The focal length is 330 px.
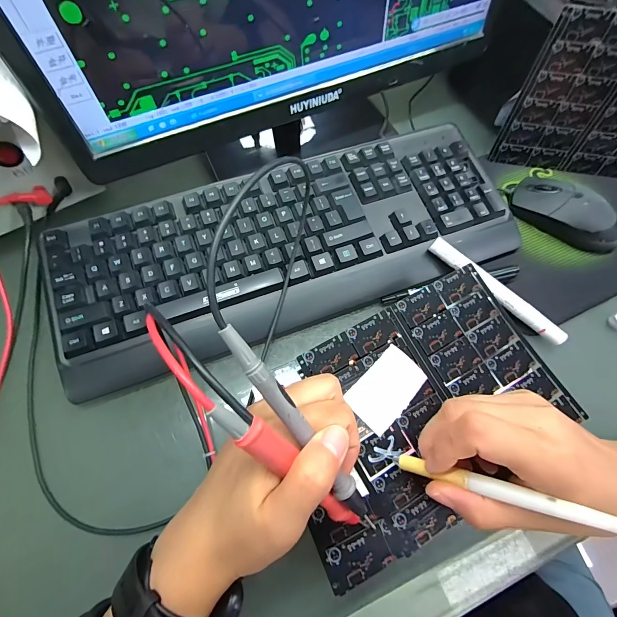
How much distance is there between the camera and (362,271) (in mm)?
317

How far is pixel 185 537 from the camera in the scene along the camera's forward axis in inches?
6.88

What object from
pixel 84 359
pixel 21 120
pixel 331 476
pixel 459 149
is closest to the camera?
pixel 331 476

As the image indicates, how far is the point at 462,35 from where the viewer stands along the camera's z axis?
0.355 metres

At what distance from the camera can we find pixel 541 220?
1.153 feet

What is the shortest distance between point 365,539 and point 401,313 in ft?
0.507

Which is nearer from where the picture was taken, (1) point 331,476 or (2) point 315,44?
(1) point 331,476

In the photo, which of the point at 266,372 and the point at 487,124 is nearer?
the point at 266,372

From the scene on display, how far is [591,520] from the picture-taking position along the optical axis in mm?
160

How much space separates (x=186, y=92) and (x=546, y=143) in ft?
1.265

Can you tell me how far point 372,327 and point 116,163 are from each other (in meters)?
0.268

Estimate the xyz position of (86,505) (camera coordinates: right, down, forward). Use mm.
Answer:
(-167, 148, 252)

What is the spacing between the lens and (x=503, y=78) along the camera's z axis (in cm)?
39.3

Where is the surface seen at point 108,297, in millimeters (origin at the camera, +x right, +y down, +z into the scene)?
(-170, -9, 283)

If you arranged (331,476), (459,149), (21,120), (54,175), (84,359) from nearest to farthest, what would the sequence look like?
(331,476) → (21,120) → (84,359) → (54,175) → (459,149)

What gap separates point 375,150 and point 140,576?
38.4 cm

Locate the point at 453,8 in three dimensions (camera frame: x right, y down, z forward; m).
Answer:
(0.142, -0.294, 0.328)

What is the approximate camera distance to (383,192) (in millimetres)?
335

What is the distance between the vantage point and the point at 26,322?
0.977 feet

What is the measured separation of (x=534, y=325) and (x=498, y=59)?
313 mm

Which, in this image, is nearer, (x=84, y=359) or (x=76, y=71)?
(x=76, y=71)

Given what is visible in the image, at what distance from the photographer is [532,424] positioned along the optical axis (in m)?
0.177

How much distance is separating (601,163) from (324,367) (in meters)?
0.421
